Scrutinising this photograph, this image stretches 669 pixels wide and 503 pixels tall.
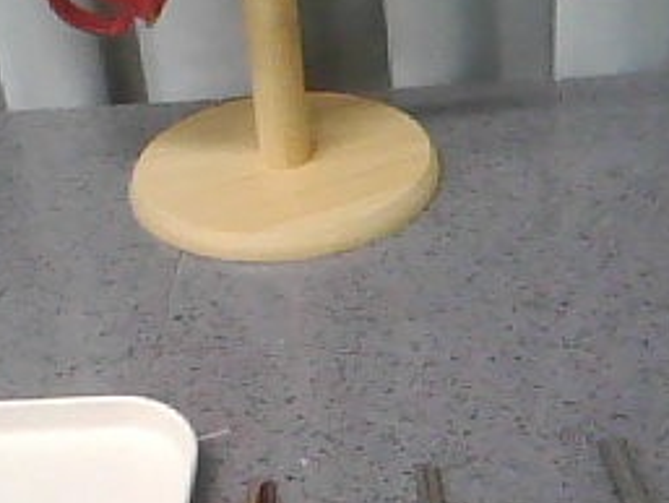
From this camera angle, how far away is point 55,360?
50.8 centimetres

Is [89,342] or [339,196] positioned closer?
[89,342]

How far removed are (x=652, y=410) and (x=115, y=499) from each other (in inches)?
7.55

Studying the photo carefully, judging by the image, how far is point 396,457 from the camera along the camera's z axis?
1.467 feet

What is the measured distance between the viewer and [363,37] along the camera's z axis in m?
0.710

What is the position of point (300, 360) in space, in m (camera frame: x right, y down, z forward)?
(-0.013, 0.043, 0.497)

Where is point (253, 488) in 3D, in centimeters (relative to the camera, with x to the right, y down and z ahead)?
(-2.8, 8.1, 43.8)

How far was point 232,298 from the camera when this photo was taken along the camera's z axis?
0.536 metres

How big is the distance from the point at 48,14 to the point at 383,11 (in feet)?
0.591

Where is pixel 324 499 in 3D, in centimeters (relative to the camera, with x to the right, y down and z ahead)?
(-0.4, 8.4, 43.2)

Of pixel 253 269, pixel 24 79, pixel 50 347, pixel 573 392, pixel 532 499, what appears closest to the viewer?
pixel 532 499

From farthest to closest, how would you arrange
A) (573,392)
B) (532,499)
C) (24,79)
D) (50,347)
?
(24,79)
(50,347)
(573,392)
(532,499)

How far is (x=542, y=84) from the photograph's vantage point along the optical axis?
0.684 m

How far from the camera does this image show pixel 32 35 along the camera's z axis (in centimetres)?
69.8

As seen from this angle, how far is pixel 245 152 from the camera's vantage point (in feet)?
2.035

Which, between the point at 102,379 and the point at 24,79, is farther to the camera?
the point at 24,79

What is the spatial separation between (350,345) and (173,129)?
0.647 feet

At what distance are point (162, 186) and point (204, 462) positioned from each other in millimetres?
186

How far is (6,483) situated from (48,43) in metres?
0.323

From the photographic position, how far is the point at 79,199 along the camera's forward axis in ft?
2.021

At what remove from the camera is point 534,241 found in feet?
1.825

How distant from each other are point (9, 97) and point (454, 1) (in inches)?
9.92
